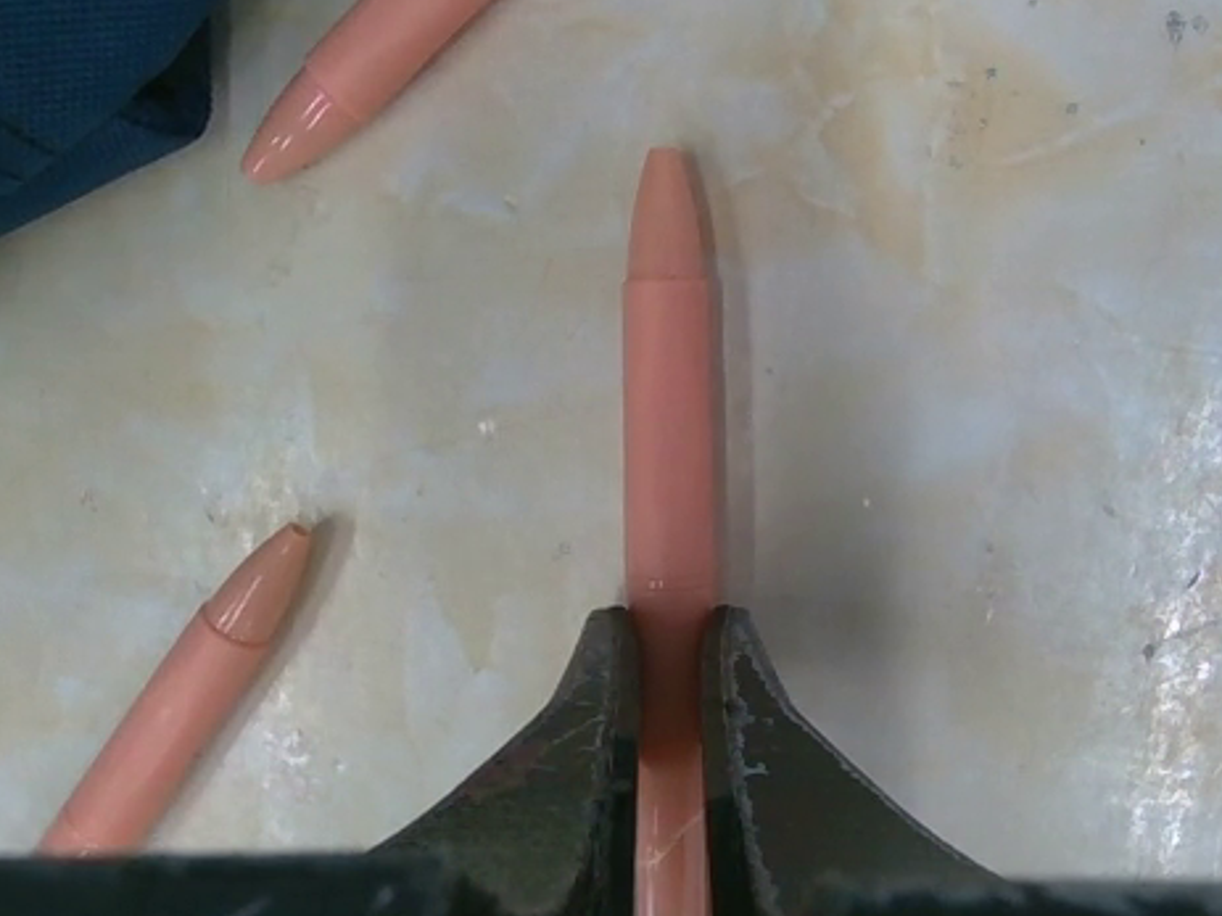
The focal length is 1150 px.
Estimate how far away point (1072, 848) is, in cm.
14.8
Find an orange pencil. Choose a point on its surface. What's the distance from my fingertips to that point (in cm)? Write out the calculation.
Where the fingertips would meet: pixel (683, 630), depth ≈ 14.9 cm
Orange pencil: pixel (204, 677), depth ≈ 15.8 cm
Forward = object depth - fingertip depth = 15.8 - 14.9 = 0.9 cm
Right of the fingertips ≈ -6.7 cm
Down from the fingertips ≈ 0.8 cm
Straight-line distance = sqrt(forward^2 + right^2 + down^2) = sqrt(0.9^2 + (-6.7)^2 + 0.8^2) = 6.8 cm
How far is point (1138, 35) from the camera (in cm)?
13.8
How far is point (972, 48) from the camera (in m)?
0.14
